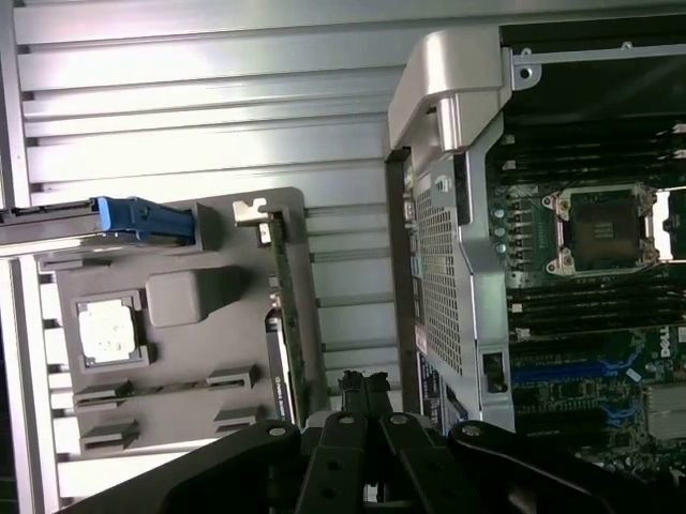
Can you see the case wall?
Yep
Estimate the real-world distance between the surface at <29, 447> and the surface at <541, 270>. [inches] Round it. Number only.
19
Find the depth of the surface at <188, 203>. [inches] Round it. Number only.
14
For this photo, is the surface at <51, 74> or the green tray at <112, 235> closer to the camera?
Not in the image
